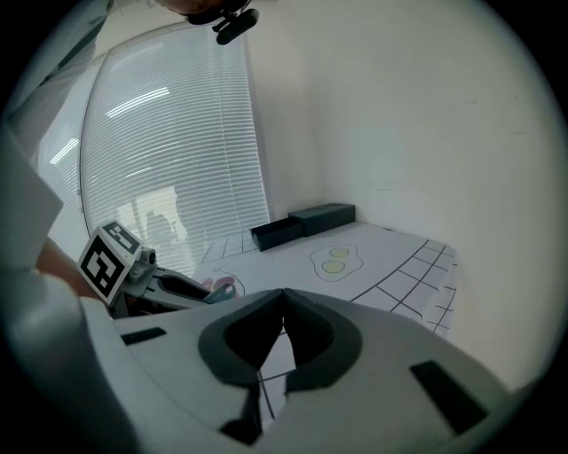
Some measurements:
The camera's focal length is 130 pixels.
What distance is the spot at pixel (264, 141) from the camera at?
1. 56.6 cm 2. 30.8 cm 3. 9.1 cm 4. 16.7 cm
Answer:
1.
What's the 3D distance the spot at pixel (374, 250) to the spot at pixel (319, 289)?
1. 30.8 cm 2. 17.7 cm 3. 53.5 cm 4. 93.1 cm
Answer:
2.
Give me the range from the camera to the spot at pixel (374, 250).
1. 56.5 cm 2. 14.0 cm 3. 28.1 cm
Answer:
3.
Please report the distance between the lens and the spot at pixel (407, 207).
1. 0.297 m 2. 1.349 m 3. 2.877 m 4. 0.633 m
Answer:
1.
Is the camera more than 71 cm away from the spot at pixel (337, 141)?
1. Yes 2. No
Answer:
2.
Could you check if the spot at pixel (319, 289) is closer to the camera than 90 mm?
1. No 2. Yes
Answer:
1.
